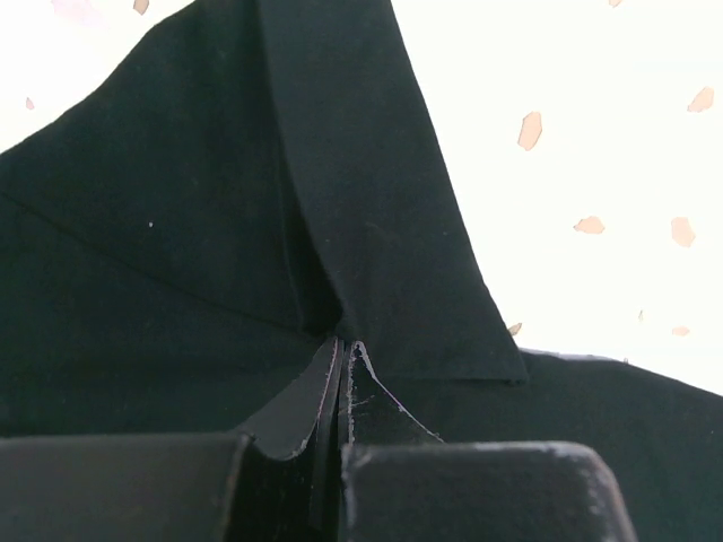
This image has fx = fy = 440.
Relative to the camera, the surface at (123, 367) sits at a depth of 0.18m.
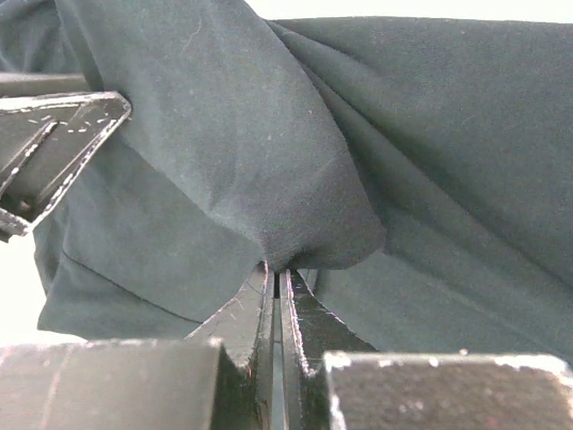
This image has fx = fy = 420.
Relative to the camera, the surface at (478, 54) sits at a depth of 0.14m.
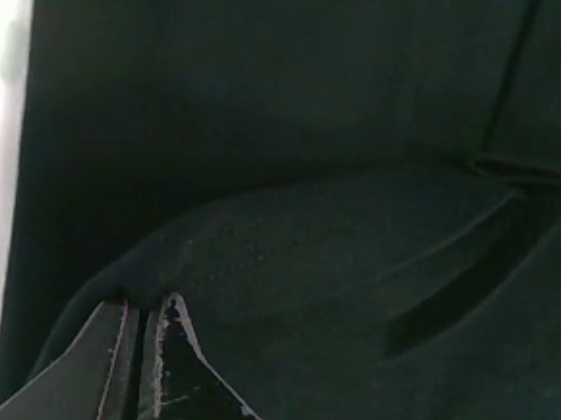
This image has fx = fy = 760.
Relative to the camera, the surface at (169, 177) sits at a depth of 0.20m.
